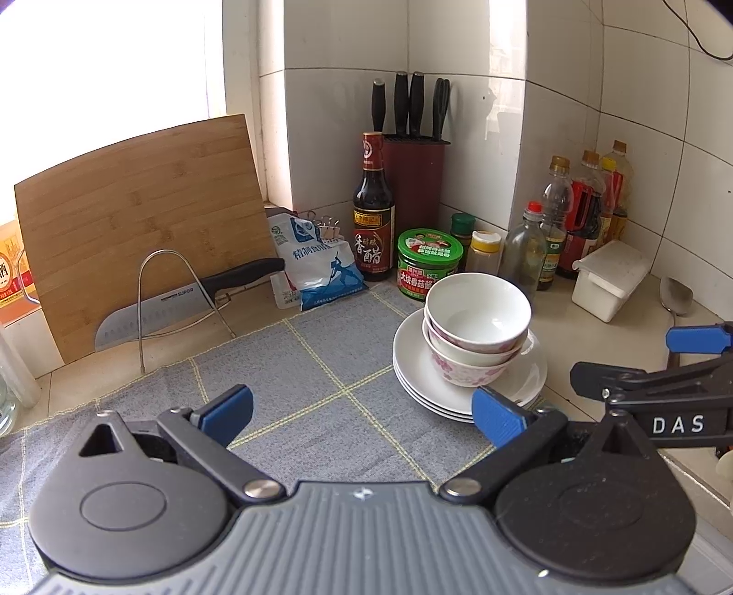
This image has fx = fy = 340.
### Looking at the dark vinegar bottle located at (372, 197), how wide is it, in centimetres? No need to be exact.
6cm

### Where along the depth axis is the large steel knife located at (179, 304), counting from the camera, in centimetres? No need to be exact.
41cm

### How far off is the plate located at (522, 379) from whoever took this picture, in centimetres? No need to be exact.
36cm

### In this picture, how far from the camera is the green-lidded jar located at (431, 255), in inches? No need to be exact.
20in

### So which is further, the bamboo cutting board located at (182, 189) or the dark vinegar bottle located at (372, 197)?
the dark vinegar bottle

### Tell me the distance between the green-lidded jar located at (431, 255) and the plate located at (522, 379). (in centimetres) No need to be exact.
23cm

